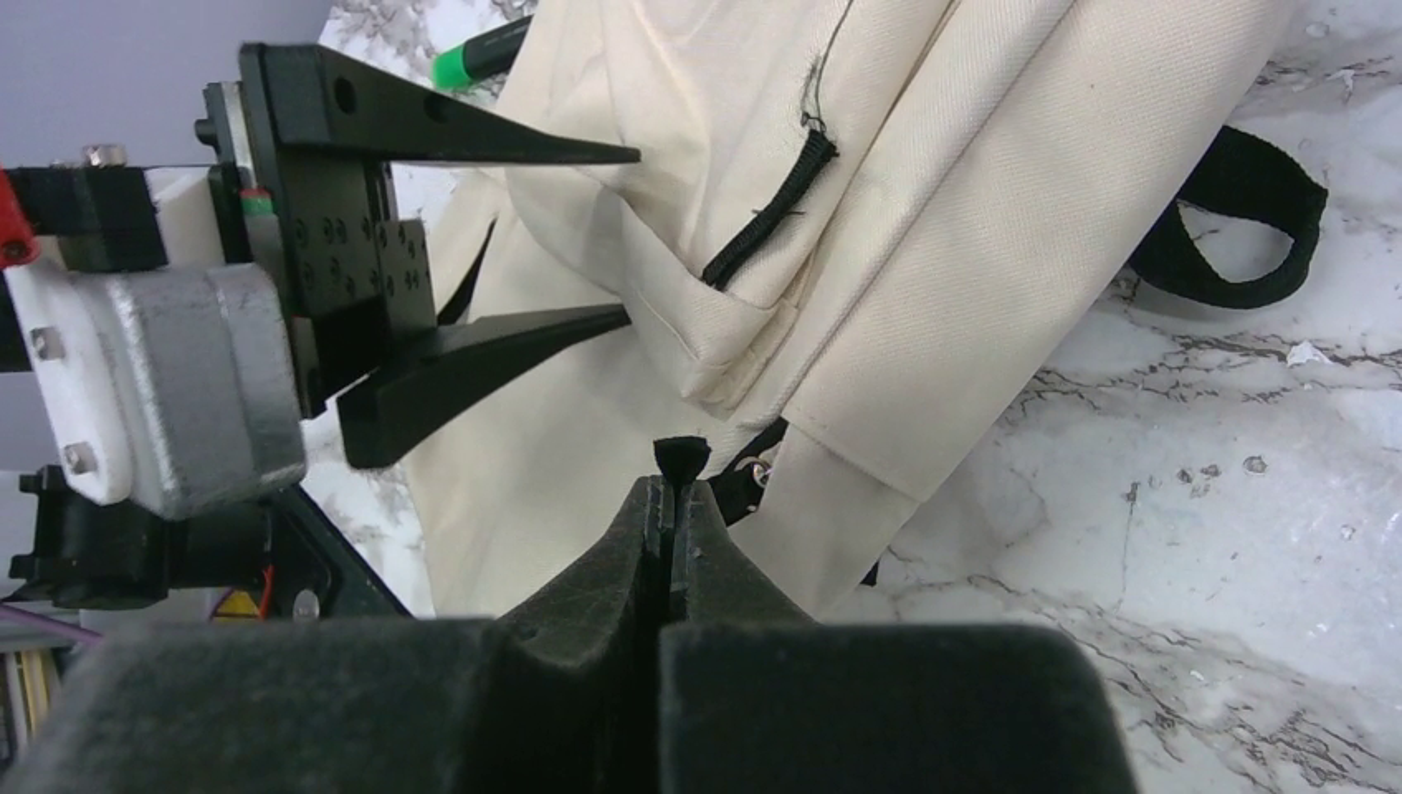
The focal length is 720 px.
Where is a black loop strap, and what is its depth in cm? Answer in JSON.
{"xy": [1249, 182], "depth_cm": 23.1}
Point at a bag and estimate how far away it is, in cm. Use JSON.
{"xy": [893, 197], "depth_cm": 18.4}
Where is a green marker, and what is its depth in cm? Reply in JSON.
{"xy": [480, 58], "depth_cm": 45.8}
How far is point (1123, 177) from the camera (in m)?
0.17
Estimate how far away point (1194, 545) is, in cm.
23.0
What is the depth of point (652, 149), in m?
0.27
